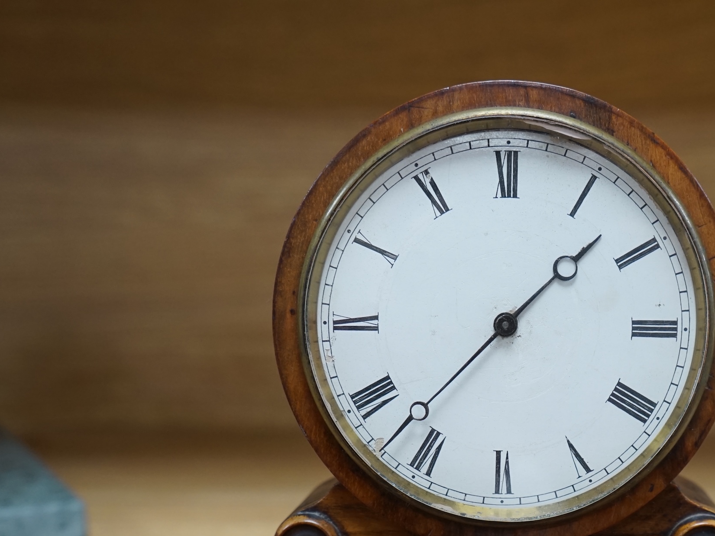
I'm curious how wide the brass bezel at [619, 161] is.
130 mm
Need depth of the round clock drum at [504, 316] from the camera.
536 mm
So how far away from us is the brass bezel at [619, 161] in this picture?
527 mm
